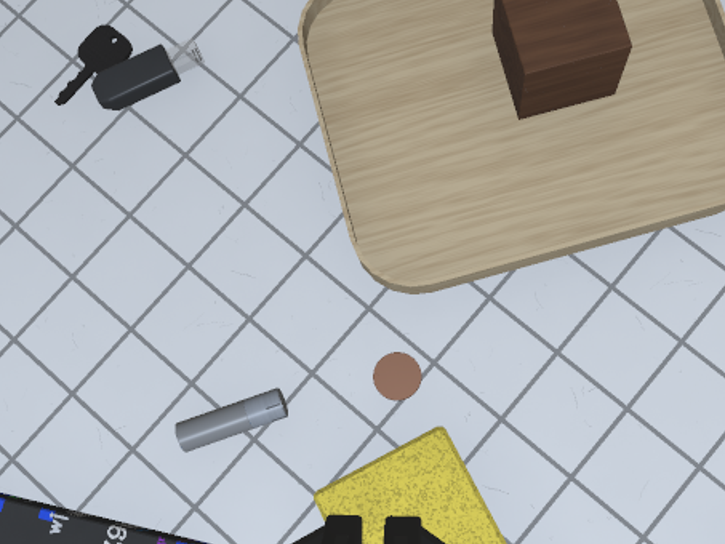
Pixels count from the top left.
How much distance separates the camera from the tray located at <461, 133>? Tell me briefly.
Along the camera's viewing axis, the tray located at <461, 133> is 44.1 centimeters out.
From where the camera is, is the battery located at <231, 420> the more distant one compared to the key located at <96, 58>?
No.
Distance from camera to the plug located at <144, 74>: does it exceed 20 centimeters?
Yes.
